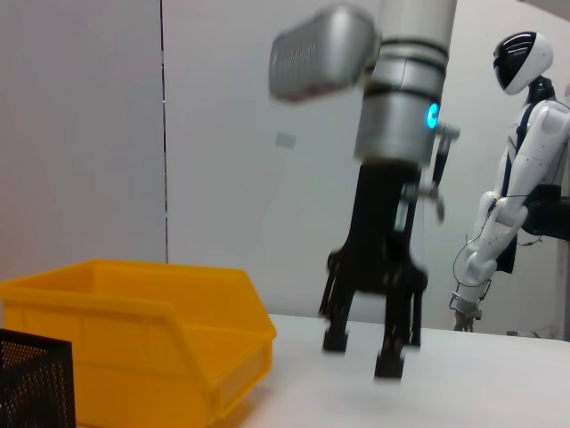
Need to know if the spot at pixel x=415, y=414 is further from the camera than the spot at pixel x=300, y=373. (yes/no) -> No.
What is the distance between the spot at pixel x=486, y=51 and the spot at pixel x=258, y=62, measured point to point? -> The straight-line distance between the spot at pixel x=486, y=51 and the spot at pixel x=258, y=62 is 1.517m.
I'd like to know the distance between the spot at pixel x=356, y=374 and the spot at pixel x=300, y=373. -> The spot at pixel x=356, y=374 and the spot at pixel x=300, y=373 sit about 0.062m from each other.
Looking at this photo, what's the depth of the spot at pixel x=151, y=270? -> The spot at pixel x=151, y=270 has a depth from the camera of 0.578m.
